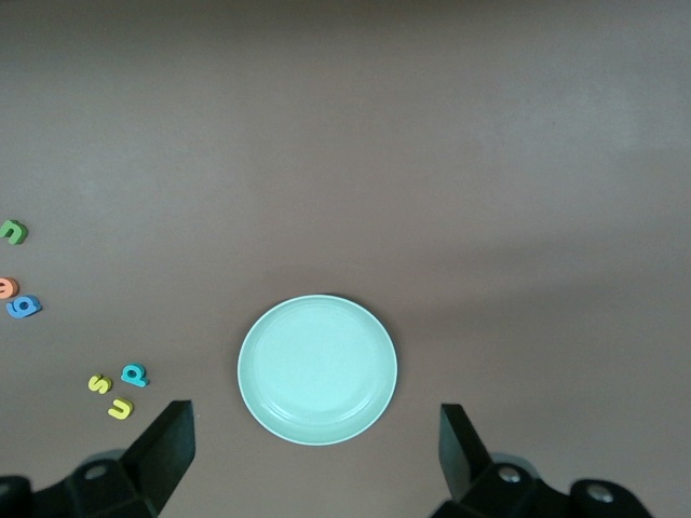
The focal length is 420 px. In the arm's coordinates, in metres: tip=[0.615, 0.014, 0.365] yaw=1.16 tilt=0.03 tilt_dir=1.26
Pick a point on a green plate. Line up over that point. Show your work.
Green plate: at (317, 370)
Where the gripper would land: (328, 275)
Gap right in the picture: about -0.016 m
Gap up in the picture: about -0.124 m
Picture right, in the arm's axes = (cos(yaw), sin(yaw)) = (cos(1.16), sin(1.16)) = (0.399, 0.917)
Picture up, in the arm's axes = (-sin(yaw), cos(yaw)) = (-0.917, 0.399)
Move = gap right * picture right + gap up * picture up = -0.016 * (0.399, 0.917) + (-0.124) * (-0.917, 0.399) = (0.107, -0.064) m
Target = tip + move = (0.615, 0.014) + (0.107, -0.064) = (0.722, -0.050) m
Distance to move = sqrt(0.107^2 + (-0.064)^2) = 0.125 m
Lined up before the move (within 0.02 m)? 0.125 >= 0.02, so no
